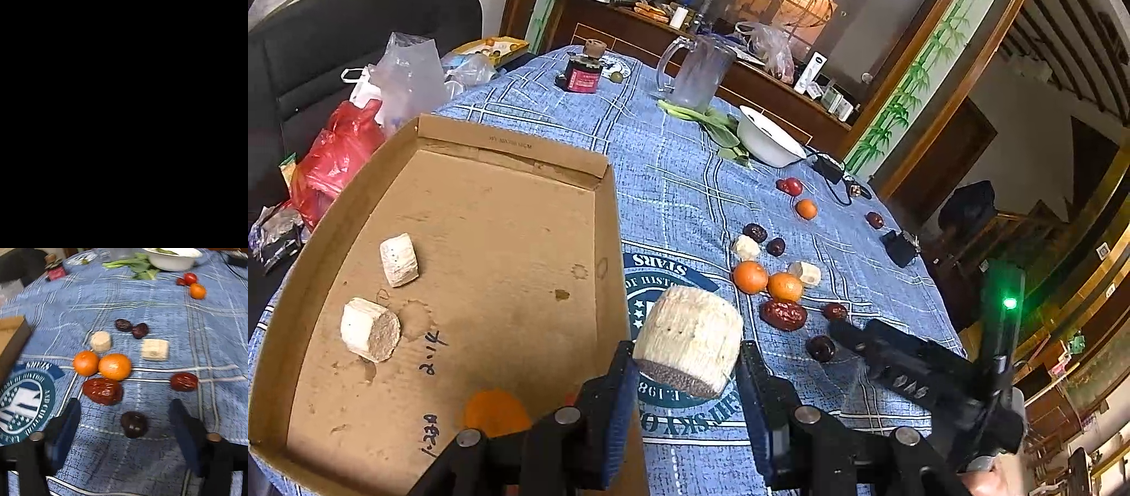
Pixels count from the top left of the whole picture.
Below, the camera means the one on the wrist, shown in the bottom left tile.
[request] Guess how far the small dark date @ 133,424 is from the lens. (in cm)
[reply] About 15.5 centimetres.
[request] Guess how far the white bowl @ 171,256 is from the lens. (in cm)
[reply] About 35.3 centimetres.
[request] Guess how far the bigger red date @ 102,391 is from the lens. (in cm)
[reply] About 17.7 centimetres.
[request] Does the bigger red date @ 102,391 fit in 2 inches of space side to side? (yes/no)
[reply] Yes.
